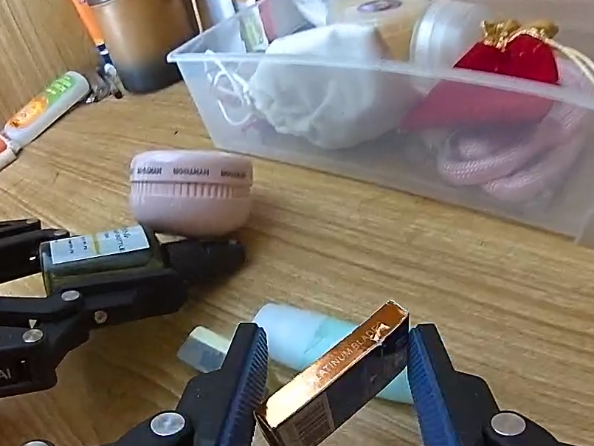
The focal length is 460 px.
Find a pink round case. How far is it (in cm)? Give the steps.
Pixel: (182, 193)
Edge pixels: (189, 236), (192, 150)
Size in the image = √((192 − 189)² + (236 − 150)²) = 86 px
Actual size ≈ 3.9 cm
Depth = focal length × actual size / size in the image = 460 × 3.9 / 86 = 20.9 cm
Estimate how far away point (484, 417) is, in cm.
7.9
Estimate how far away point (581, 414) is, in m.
0.133
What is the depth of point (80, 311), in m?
0.142
